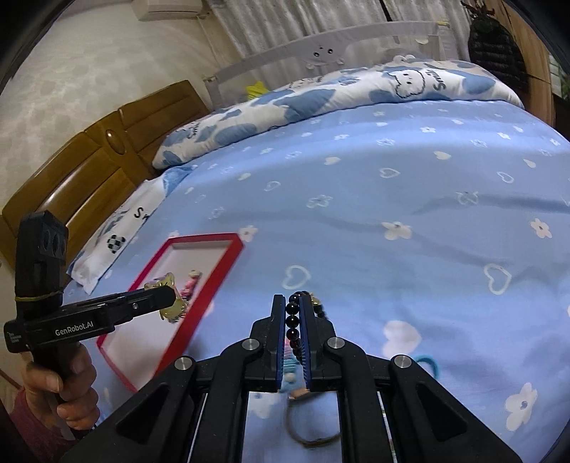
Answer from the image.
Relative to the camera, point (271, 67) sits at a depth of 1181 millimeters.
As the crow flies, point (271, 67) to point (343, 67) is 508 millimeters.
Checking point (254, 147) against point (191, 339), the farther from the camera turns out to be point (254, 147).
